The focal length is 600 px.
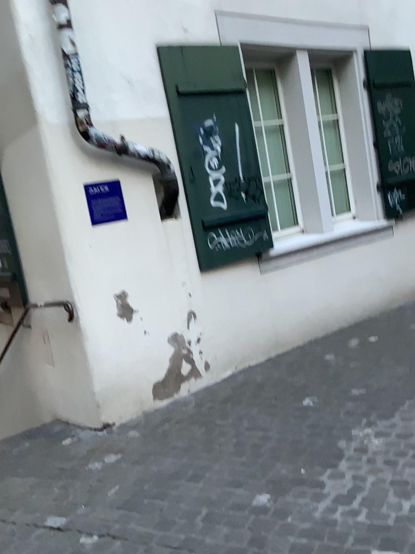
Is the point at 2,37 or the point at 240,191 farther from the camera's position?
the point at 240,191

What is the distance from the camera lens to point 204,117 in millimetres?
4573

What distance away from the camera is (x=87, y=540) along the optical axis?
2614mm

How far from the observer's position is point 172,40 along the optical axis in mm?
4421

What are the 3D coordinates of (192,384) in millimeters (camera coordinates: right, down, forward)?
(-110, 791, 4502)

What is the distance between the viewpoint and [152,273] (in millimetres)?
4282

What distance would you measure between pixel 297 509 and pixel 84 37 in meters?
3.14

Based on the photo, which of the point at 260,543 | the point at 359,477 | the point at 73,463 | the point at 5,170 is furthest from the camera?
the point at 5,170

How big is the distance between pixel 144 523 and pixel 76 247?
1854 millimetres

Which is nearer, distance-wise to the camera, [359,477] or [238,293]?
[359,477]

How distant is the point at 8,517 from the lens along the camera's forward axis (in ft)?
9.70

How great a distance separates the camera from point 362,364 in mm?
4364

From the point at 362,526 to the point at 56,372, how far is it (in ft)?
8.63

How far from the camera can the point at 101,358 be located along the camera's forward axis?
400cm

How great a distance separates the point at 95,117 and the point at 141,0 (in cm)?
97

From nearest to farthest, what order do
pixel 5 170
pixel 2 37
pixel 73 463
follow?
pixel 73 463
pixel 2 37
pixel 5 170

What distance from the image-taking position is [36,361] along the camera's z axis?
4.48m

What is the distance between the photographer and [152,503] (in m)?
2.84

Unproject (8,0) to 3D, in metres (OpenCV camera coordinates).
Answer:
(-1.23, -1.71, 3.72)

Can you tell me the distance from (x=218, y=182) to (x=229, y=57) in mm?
1018

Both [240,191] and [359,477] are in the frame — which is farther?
[240,191]

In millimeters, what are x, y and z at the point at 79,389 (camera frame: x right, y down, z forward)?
(-908, 796, 4326)

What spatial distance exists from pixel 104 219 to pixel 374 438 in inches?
85.0
